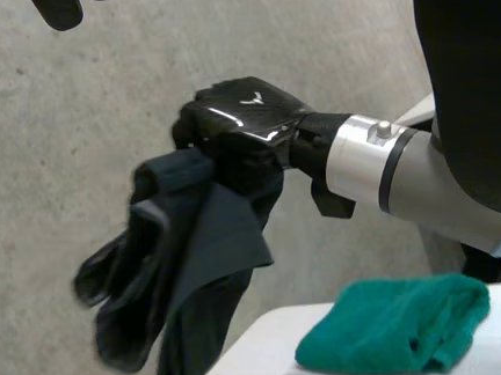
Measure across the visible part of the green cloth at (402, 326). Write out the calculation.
Actual span ≈ 24.0 cm
Opposite edges: (307, 332), (483, 321)
Span in pixels = √((483 − 307)² + (332 − 321)²) = 176 px
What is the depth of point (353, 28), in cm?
167.2
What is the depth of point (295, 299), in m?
1.018
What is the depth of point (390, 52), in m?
1.871
